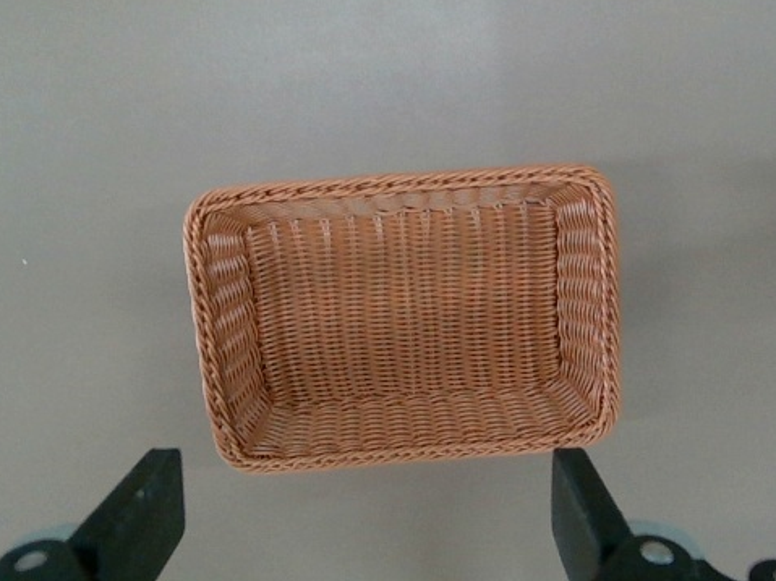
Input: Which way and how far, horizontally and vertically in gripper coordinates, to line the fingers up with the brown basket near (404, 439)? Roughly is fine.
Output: right by 1cm, down by 16cm
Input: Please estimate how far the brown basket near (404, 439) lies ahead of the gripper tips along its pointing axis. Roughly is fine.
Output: ~37cm
